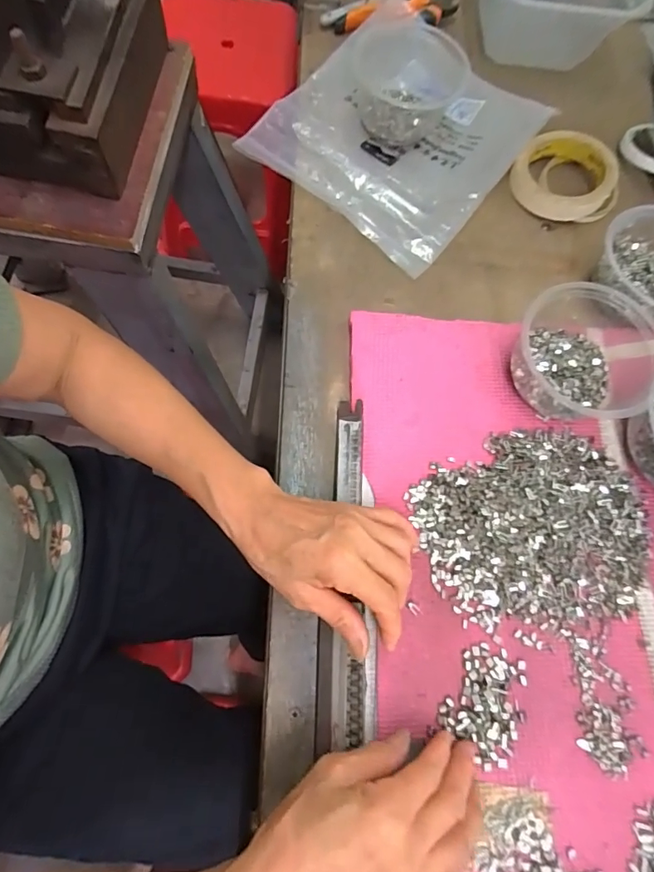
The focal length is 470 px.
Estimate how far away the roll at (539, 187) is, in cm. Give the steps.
Edge pixels: (509, 176), (619, 176)
Real size ≈ 11.6 cm
Apparent size = 619 - 509 = 110 px
Depth = focal length * real size / apparent size = 470 * 11.6 / 110 = 49.6 cm
